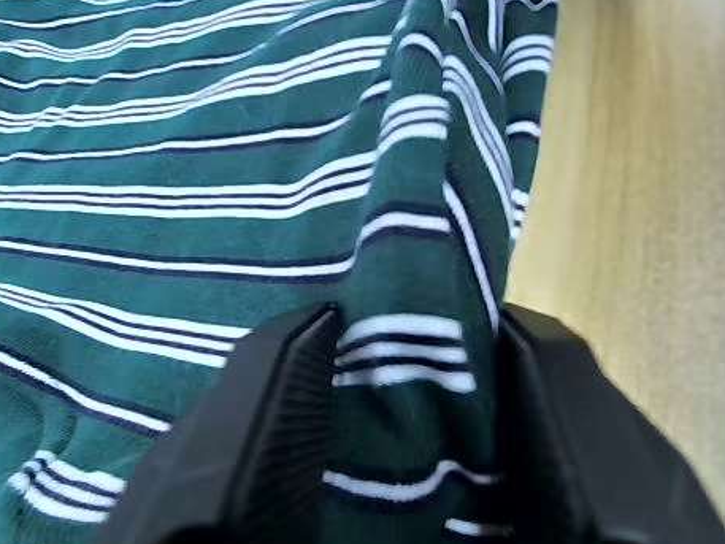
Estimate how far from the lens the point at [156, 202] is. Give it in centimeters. Around 14.8 centimeters
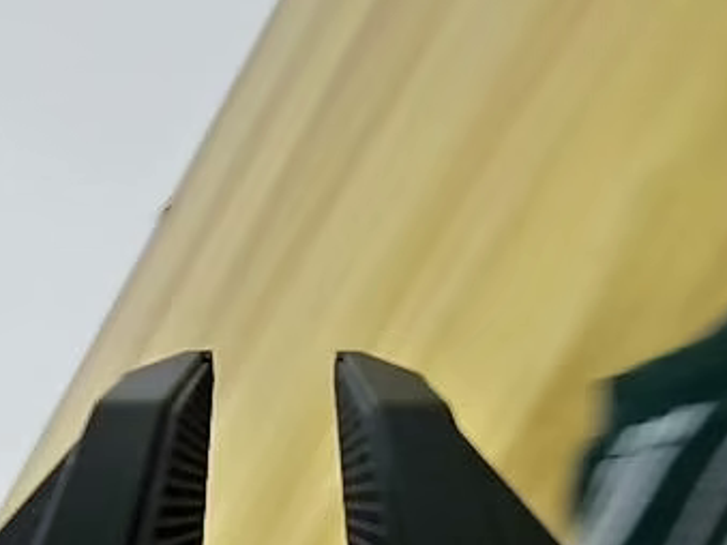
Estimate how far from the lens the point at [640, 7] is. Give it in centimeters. Around 30.3 centimeters
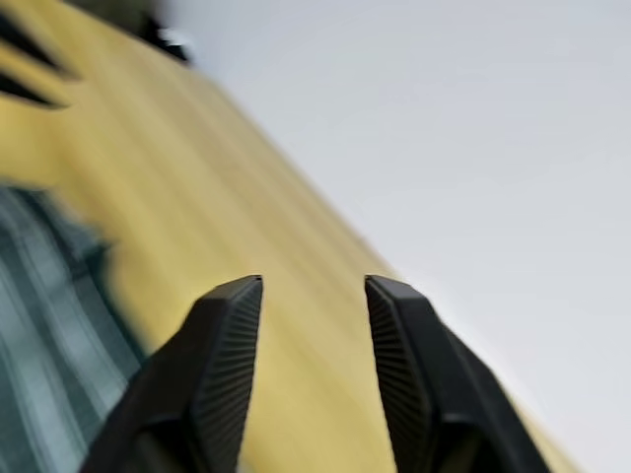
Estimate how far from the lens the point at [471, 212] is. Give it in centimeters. Around 62.8 centimeters
